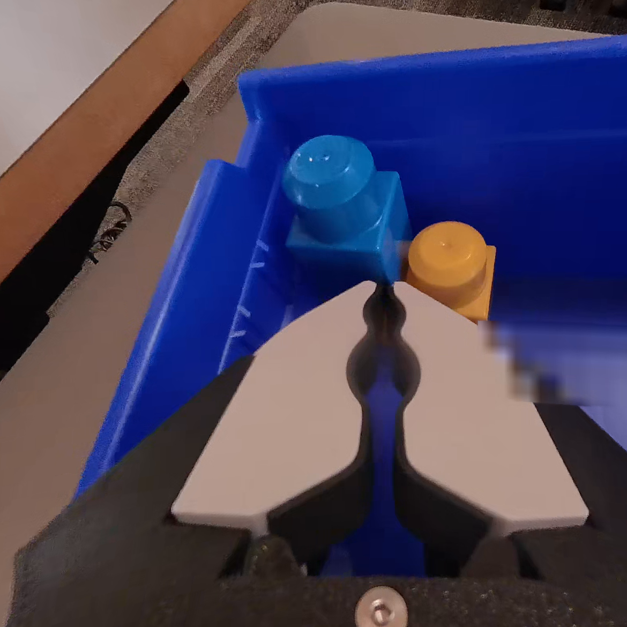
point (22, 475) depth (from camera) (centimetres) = 23.2
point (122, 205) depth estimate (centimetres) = 84.8
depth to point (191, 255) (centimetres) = 12.0
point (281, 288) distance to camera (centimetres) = 15.8
